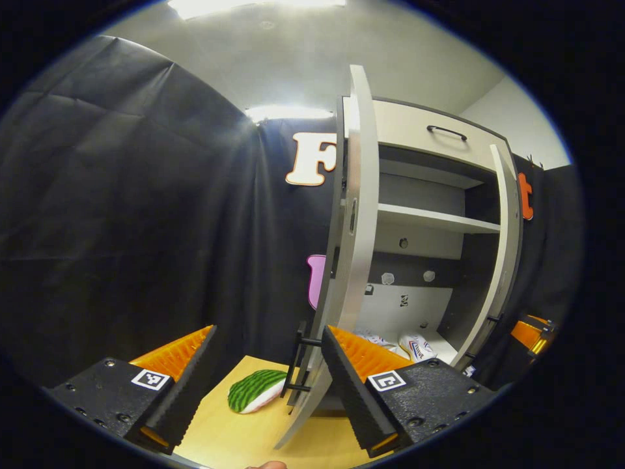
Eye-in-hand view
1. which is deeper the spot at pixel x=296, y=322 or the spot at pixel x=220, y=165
The spot at pixel x=296, y=322.
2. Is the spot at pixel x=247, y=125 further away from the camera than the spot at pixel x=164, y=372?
Yes.
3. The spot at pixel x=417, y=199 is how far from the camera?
65.8cm.
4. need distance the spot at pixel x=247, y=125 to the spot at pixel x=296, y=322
107.1cm.
